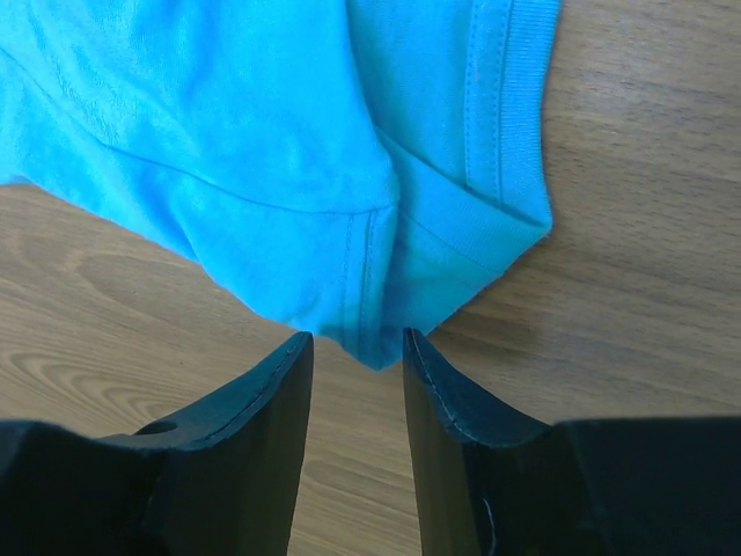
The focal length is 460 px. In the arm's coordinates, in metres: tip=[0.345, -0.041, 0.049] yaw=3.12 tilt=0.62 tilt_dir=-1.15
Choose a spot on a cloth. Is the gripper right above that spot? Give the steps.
Cloth: pixel (336, 153)
Spot straight below the gripper: (364, 329)
Offset right in the picture ~ -0.008 m
Offset up in the picture ~ 0.058 m
Picture right, in the arm's axes = (cos(yaw), sin(yaw)) = (cos(3.12), sin(3.12)) = (-1.000, 0.022)
Picture up, in the arm's axes = (-sin(yaw), cos(yaw)) = (-0.022, -1.000)
Move = offset right * picture right + offset up * picture up = -0.008 * (-1.000, 0.022) + 0.058 * (-0.022, -1.000) = (0.007, -0.058) m
Target = tip + move = (0.345, -0.041) + (0.007, -0.058) = (0.352, -0.099) m
Length of the move = sqrt(0.007**2 + (-0.058)**2) = 0.058 m
Lined up (within 0.02 m)? 0.058 >= 0.02, so no
